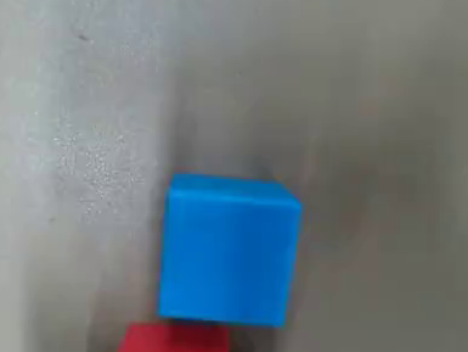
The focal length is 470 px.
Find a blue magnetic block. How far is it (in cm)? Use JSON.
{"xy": [231, 229], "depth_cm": 12.4}
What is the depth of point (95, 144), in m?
0.150
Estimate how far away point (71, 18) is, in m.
0.141
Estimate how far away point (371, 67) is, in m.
0.146
